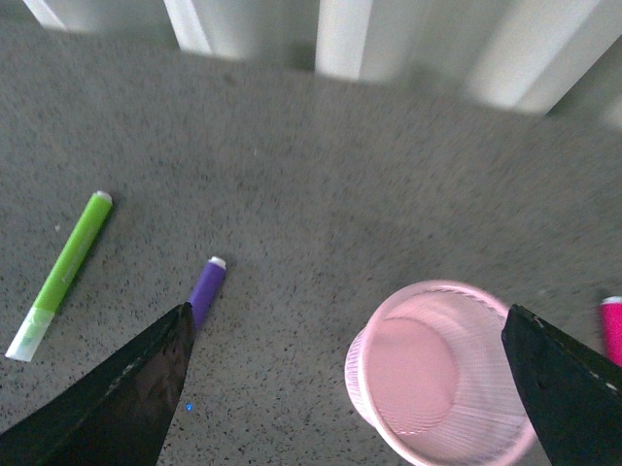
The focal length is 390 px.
(1) From the wrist camera's view, if the gripper slides right, is it moving toward or away from the pink cup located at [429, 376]?
Solution: toward
(2) In the camera's view, which way, left or right, should the pink cup be pushed to move it toward the gripper?
Solution: left
